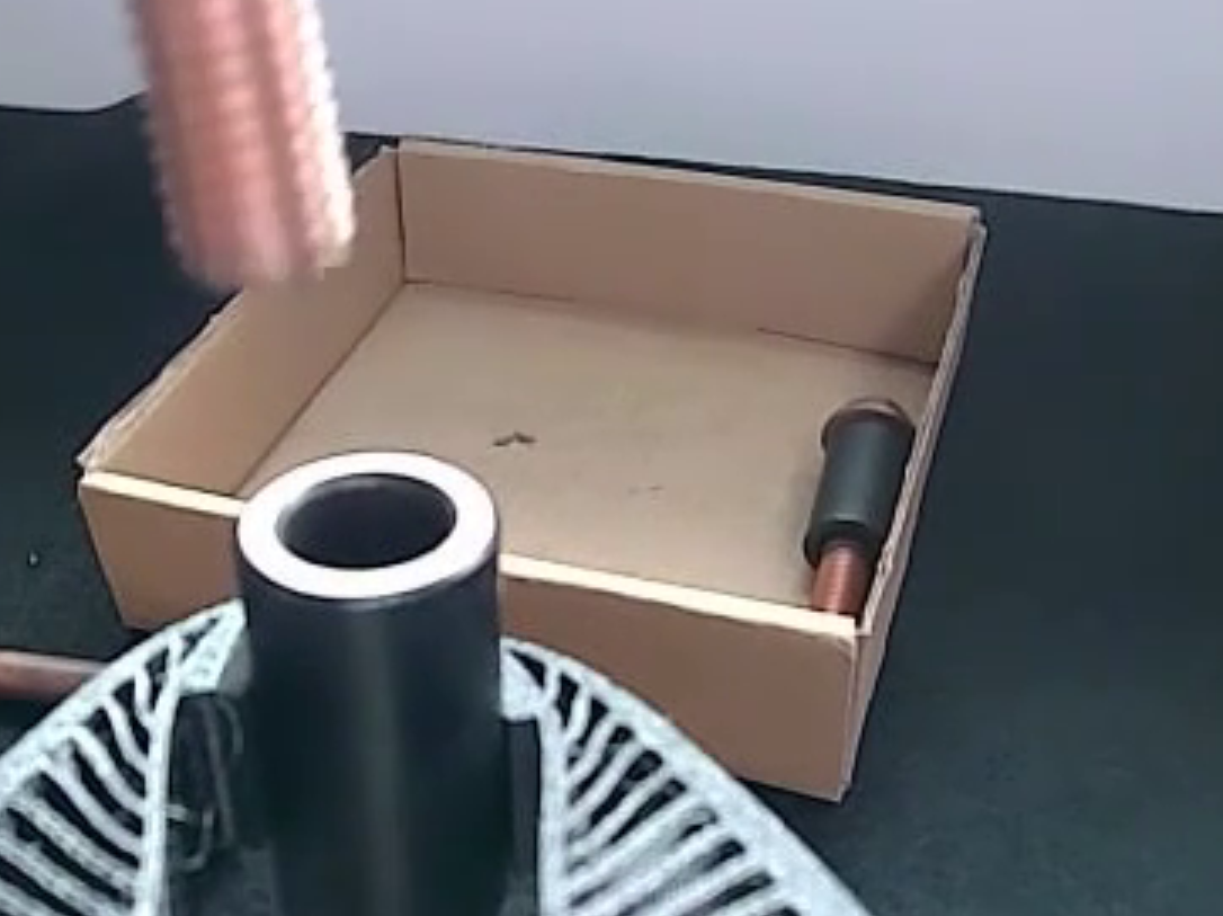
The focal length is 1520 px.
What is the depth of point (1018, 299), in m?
0.418
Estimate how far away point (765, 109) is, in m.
0.481
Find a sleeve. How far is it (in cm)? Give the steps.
Position in the image: (369, 637)
Opposite edges: (243, 716), (503, 706)
Span in the image = √((503 − 243)² + (716 − 706)²) = 260 px
Actual span ≈ 2.0 cm
Depth = focal length × actual span ÷ span in the image = 1520 × 2.0 ÷ 260 = 11.7 cm
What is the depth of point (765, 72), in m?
0.474
